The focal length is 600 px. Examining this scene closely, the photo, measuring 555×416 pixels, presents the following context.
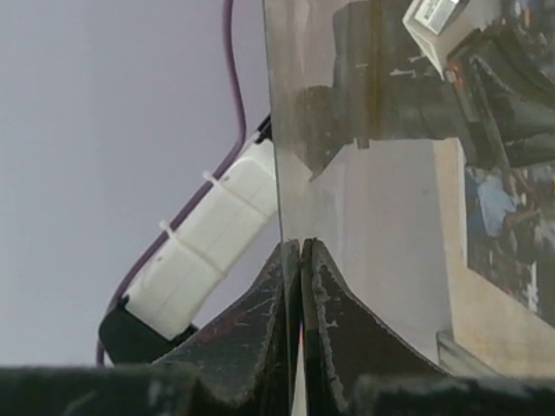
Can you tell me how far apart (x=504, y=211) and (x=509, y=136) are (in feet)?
0.713

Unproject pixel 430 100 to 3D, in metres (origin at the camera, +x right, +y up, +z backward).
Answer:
(0.119, 0.083, -0.452)

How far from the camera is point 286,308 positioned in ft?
0.333

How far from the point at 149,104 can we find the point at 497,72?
1.783ft

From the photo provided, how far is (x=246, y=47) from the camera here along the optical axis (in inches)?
33.25

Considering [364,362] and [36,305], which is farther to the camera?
[36,305]

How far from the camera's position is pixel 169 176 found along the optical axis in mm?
849

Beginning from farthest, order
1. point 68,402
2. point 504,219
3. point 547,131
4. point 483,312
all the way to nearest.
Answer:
point 483,312 > point 504,219 > point 547,131 > point 68,402

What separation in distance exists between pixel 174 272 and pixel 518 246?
34.8 cm

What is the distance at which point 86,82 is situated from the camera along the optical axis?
32.67 inches

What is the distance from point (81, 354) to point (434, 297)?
0.508 m

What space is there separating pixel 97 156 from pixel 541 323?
0.597 meters

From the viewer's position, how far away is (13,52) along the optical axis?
2.688 feet

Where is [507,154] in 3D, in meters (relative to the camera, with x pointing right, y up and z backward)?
(0.172, 0.040, -0.437)

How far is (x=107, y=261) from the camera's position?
85.1 cm

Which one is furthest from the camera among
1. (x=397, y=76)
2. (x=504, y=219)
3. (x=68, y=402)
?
(x=504, y=219)

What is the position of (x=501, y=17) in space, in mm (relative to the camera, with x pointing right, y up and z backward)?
(224, 190, -572)

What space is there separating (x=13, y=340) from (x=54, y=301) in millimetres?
75

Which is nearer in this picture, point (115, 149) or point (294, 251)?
point (294, 251)

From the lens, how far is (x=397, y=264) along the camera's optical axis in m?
0.876

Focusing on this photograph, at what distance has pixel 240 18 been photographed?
83.9 centimetres

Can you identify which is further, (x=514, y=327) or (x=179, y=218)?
(x=514, y=327)

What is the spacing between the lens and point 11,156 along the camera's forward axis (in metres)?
0.831
